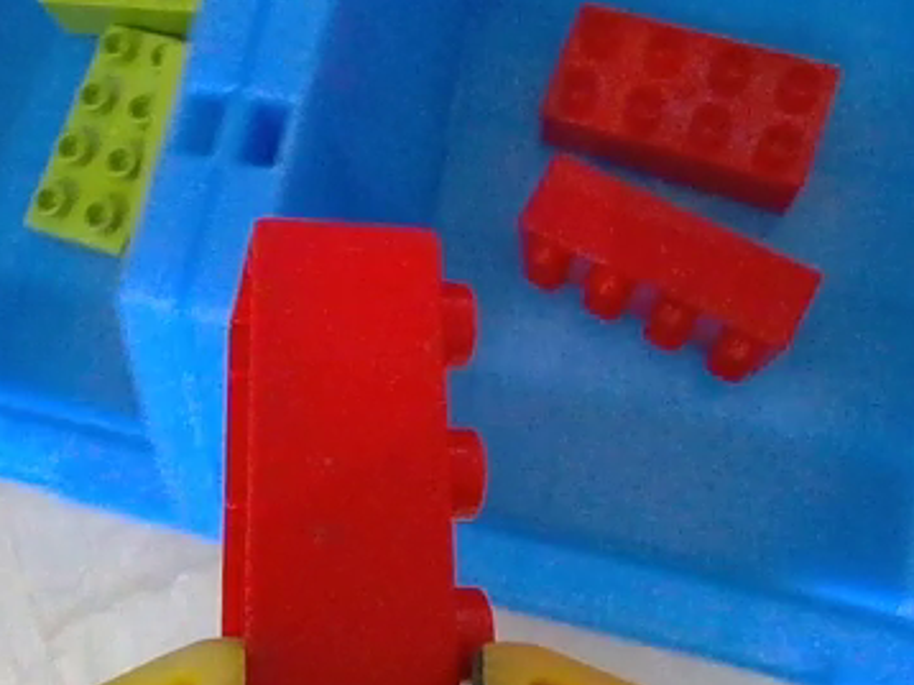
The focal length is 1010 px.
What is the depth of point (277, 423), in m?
0.09
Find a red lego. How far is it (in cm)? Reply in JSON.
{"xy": [708, 113], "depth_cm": 23.8}
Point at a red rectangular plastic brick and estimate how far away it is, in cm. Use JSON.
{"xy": [351, 471], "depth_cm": 9.2}
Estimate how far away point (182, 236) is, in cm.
15.8
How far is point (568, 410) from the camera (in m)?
0.25
